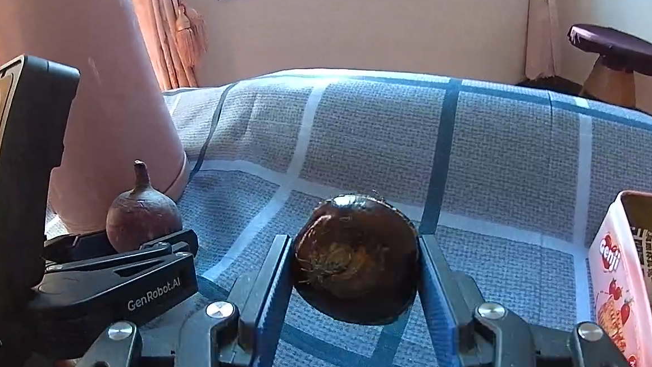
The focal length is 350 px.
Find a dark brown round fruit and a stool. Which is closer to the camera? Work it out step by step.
Dark brown round fruit: pixel (355, 263), depth ≈ 10.2 cm
Stool: pixel (617, 60), depth ≈ 135.0 cm
Comparison: 10.2 < 135.0
Answer: dark brown round fruit
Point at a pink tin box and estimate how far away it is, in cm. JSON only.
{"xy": [623, 273], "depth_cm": 12.5}
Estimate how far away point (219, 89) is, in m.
0.331
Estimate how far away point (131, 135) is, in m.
0.218
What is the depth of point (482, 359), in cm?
6.4
